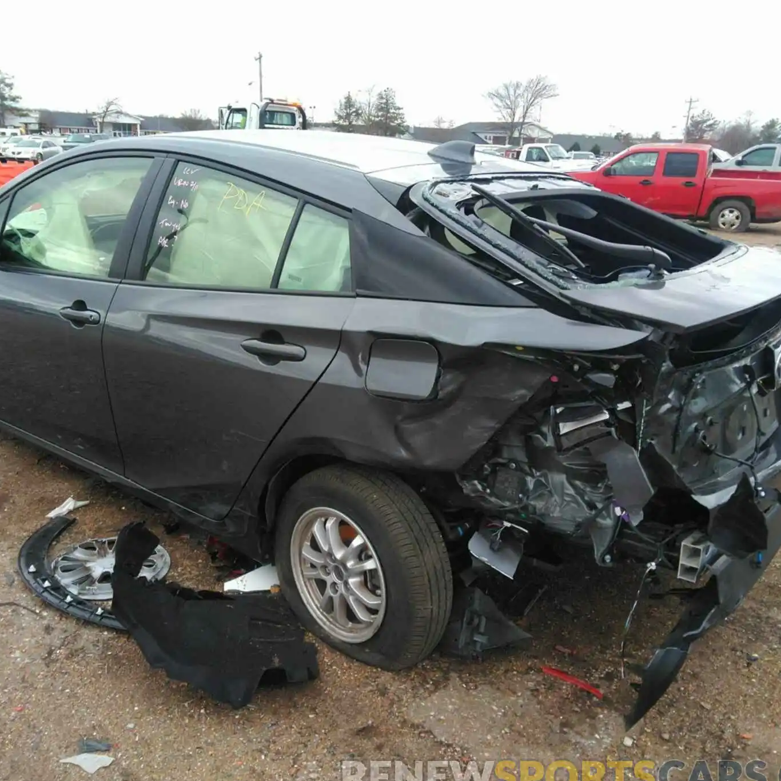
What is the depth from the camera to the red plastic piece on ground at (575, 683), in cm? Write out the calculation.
Opposite edges: (541, 666), (603, 696)
Real size across the view ≈ 24.5 cm
Apparent size = √((603 - 541)² + (696 - 666)²) = 69 px
Focal length ≈ 760 px
Depth = focal length × real size / apparent size = 760 × 24.5 / 69 = 269.9 cm
